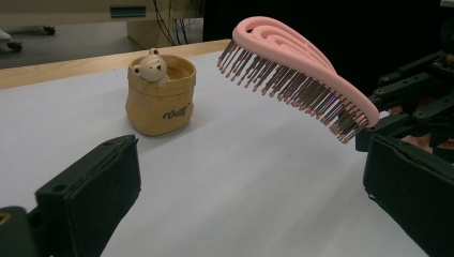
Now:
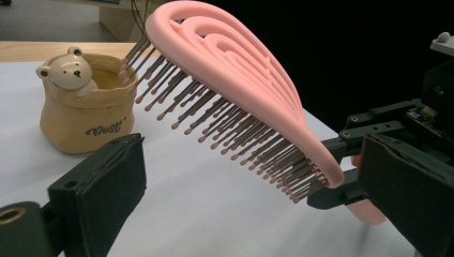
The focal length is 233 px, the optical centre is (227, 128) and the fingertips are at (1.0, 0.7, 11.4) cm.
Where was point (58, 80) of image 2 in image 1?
[145, 75]
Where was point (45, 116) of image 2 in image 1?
[132, 106]
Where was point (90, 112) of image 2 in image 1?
[165, 99]
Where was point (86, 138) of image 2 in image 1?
[163, 121]
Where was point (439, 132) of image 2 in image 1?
out of view
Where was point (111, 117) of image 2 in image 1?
[180, 102]
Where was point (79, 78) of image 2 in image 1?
[160, 71]
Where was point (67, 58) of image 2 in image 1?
[150, 57]
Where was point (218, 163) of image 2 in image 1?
[273, 131]
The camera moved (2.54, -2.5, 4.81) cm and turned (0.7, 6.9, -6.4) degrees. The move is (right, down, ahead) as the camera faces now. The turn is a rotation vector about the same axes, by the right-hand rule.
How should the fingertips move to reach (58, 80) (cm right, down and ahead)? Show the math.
In image 1: (145, 75)
Lens distortion: small
Corrected for the turn = (145, 75) rotated by (-0.7, -6.9, 6.4) degrees = (119, 65)
Parallax in x = 119 - 58 = 61 px
Pixels from centre = 119 - 227 = -108 px
Depth = (focal length * move right - pixels from centre * move ahead) / parallax = (233 * 2.54 - (-108) * 4.81) / 61 = (591.82 - (-519.48)) / 61 = 1111.3 / 61 = 18.2 cm
Right of the camera = (x - centre x) * depth / focal length = (58 - 227) * 18.2 / 233 = -13.2 cm
Down from the camera = (y - centre y) * depth / focal length = (80 - 128) * 18.2 / 233 = -3.7 cm
From the fingertips = (right, down, depth) - fingertips = (-13.2, -3.7, 18.2) - (1.0, 0.7, 11.4) = (-14.2, -4.4, 6.8) cm
Is that point where the fingertips would close? no
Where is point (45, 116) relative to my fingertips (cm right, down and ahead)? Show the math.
In image 1: (132, 106)
Lens distortion: small
Corrected for the turn = (132, 106) rotated by (-0.7, -6.9, 6.4) degrees = (101, 95)
Parallax in x = 101 - 45 = 56 px
Pixels from centre = 101 - 227 = -126 px
Depth = (focal length * move right - pixels from centre * move ahead) / parallax = (233 * 2.54 - (-126) * 4.81) / 56 = (591.82 - (-606.06)) / 56 = 1197.88 / 56 = 21.4 cm
Right of the camera: about -16.9 cm
Down from the camera: about -1.2 cm
From the fingertips = (right, down, depth) - fingertips = (-16.9, -1.2, 21.4) - (1.0, 0.7, 11.4) = (-17.9, -1.9, 10.0) cm
Is that point where the fingertips would close? no
